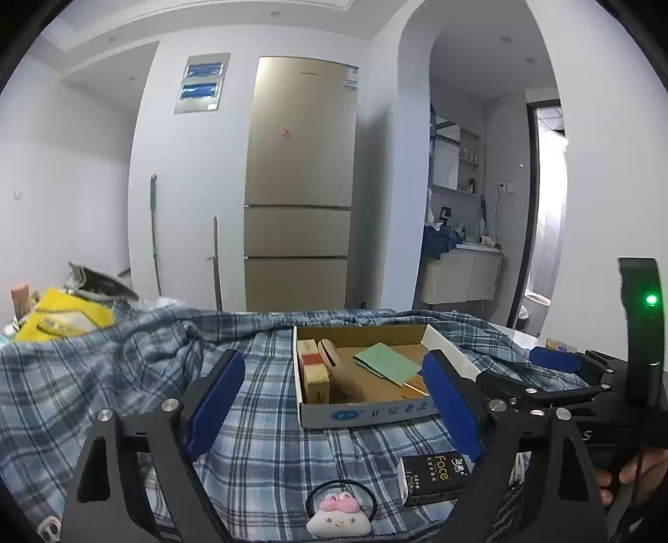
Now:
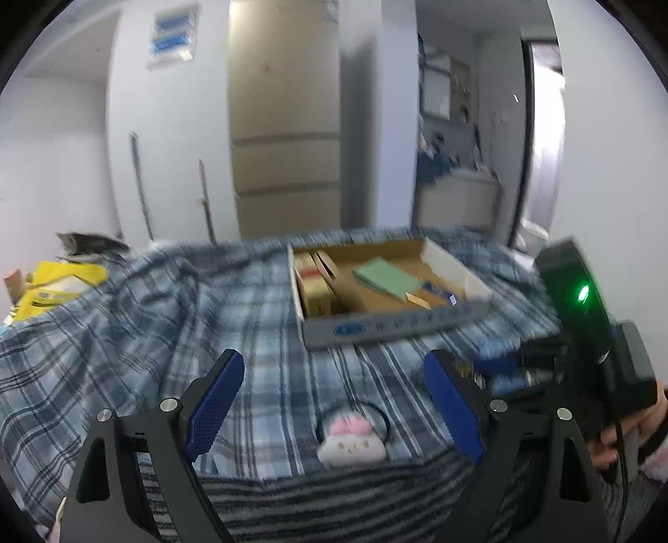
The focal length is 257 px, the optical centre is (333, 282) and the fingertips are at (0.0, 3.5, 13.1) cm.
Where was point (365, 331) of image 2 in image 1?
[361, 416]
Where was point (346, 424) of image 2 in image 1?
[335, 501]
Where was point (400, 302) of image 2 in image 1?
[396, 387]
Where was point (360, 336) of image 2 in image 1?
[356, 421]
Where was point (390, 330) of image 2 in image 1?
[384, 416]
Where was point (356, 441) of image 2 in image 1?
[343, 517]
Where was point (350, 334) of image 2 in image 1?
[346, 419]
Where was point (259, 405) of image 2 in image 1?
[254, 475]
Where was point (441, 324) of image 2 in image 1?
[434, 411]
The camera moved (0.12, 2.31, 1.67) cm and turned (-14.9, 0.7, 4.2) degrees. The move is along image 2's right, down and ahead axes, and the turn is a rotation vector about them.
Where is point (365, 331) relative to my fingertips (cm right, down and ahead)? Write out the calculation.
Match in image 1: (361, 416)
Lens distortion: too large to triangulate
Estimated depth: about 25.7 cm
Right of the camera = (x - centre x) * depth / focal length = (365 - 333) * 25.7 / 257 = 3.2 cm
Down from the camera = (y - centre y) * depth / focal length = (331 - 282) * 25.7 / 257 = 4.9 cm
From the fingertips = (right, down, depth) - fingertips = (3.2, 4.9, 25.7) - (0.0, 3.5, 13.1) = (3.2, 1.4, 12.6) cm
If I closed now, would that point be between the fingertips? no
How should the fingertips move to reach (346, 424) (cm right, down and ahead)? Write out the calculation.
Match in image 1: (335, 501)
Lens distortion: too large to triangulate
Estimated depth: about 16.3 cm
Right of the camera: about 0.9 cm
Down from the camera: about 10.1 cm
From the fingertips = (right, down, depth) - fingertips = (0.9, 10.1, 16.3) - (0.0, 3.5, 13.1) = (0.9, 6.6, 3.2) cm
If I closed now, would that point be between the fingertips? no
